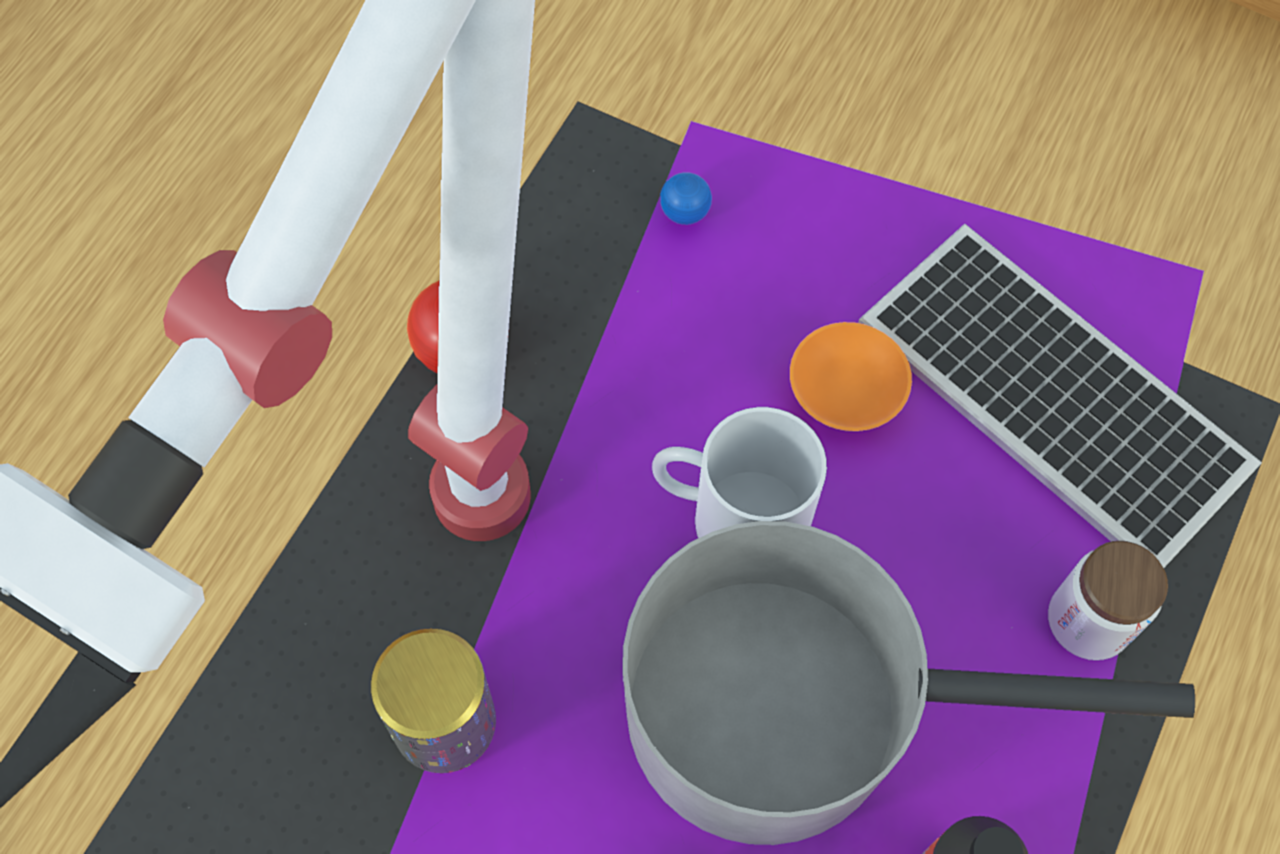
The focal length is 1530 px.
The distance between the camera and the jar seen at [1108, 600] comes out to 1046 millimeters.
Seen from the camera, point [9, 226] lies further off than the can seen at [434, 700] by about 1342 millimeters.
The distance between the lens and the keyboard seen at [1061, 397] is 1198 millimeters.
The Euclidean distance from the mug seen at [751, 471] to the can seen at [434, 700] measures 321 millimeters.
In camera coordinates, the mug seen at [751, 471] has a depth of 1181 millimeters.
